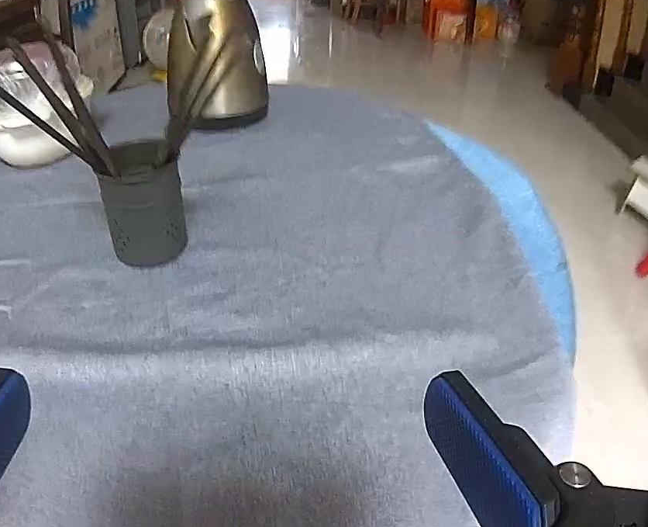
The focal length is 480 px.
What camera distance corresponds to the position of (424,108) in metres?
2.376

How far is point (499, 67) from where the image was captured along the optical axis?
10.397 feet

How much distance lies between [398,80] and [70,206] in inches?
101.01

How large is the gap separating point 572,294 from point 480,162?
0.226m

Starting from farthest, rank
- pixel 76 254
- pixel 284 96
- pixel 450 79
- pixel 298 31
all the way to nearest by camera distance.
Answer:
pixel 298 31, pixel 450 79, pixel 284 96, pixel 76 254

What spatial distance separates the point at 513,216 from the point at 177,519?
0.456m

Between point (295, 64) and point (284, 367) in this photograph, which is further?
point (295, 64)

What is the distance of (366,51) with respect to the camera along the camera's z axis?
10.397ft

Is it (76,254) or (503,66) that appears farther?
(503,66)

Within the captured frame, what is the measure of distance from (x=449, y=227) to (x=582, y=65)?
2.916 m

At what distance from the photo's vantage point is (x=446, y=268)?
45.1 centimetres

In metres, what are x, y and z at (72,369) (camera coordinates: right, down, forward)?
(-0.190, 0.085, 0.325)

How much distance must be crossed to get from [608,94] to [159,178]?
10.113ft

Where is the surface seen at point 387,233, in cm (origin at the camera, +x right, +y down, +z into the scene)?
(6.5, -3.0, 48.8)

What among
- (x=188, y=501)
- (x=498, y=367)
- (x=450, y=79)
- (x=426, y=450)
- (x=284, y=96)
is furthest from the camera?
(x=450, y=79)

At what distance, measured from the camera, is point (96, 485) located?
0.264 meters

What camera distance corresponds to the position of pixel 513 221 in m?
0.514

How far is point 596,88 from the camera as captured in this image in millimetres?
2596

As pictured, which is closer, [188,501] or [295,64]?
[188,501]

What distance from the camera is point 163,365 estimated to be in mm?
341

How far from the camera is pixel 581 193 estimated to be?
1.826 m

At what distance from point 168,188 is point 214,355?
0.163 meters

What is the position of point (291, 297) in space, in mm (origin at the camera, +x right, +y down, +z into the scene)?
(-27, 29, 409)
